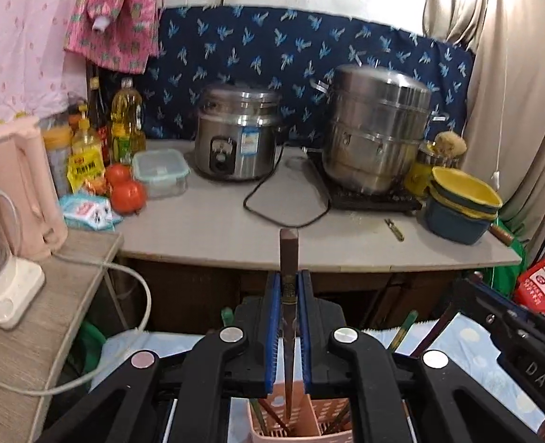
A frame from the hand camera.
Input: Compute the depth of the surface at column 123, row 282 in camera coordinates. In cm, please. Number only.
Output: 71.4
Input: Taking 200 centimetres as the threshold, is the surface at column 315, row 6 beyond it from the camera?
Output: Nope
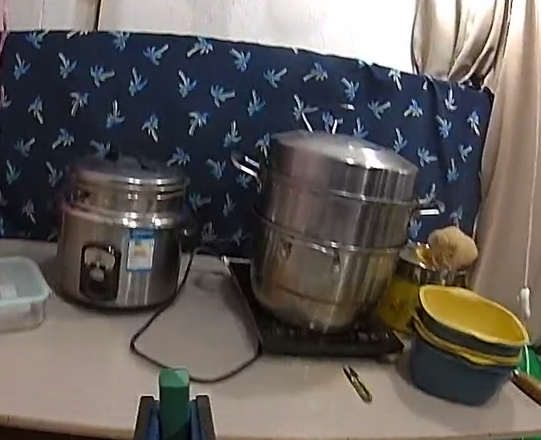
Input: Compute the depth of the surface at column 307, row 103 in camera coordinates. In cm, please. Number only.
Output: 112.2
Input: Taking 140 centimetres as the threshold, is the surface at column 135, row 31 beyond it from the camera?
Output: Nope
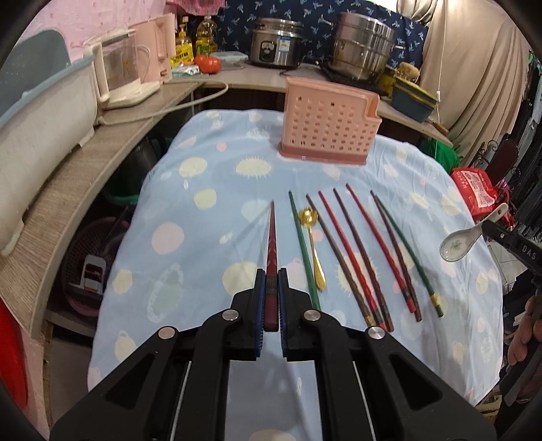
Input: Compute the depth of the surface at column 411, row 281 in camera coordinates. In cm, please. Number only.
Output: 24.5
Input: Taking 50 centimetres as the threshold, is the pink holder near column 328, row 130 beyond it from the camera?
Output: Nope
